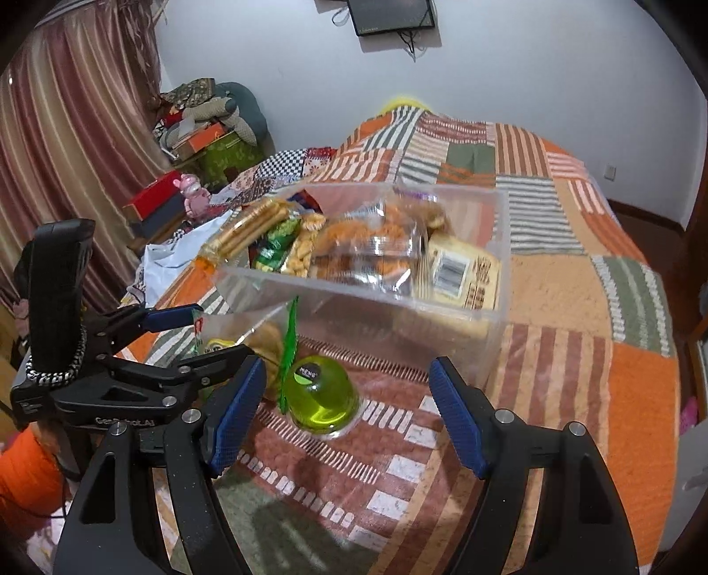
The green jelly cup near 321,396 or the patchwork quilt near 575,274, farther from camera? Answer in JSON.
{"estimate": "patchwork quilt"}
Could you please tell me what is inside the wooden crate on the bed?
The container on the bed is clear plastic rather than wooden, and it holds packaged snacks.
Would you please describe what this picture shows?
A black gripper with blue pads reaches over a bed with a patchwork cover, where a clear bin of packaged snacks sits behind a shiny green item, with curtains and a pile of belongings in the background.
How much deeper does the pink toy near 195,195 sit in the image than the spot at pixel 377,326, in millimetres? Answer in JSON.
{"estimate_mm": 780}
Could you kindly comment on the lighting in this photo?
Moderate indoor light, with darker corners.
